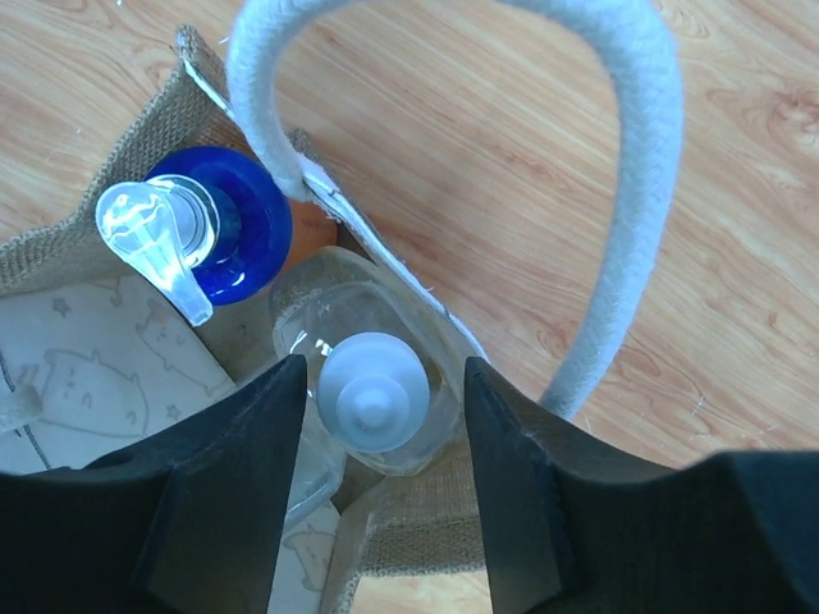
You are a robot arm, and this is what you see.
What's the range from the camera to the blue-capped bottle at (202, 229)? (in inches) Looks like 5.5 in.
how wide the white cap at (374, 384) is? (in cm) That'd be about 2.9 cm.
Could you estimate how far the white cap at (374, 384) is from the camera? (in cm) I'd say 12.2 cm.
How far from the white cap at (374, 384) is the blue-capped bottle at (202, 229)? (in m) That's roughly 0.067 m.
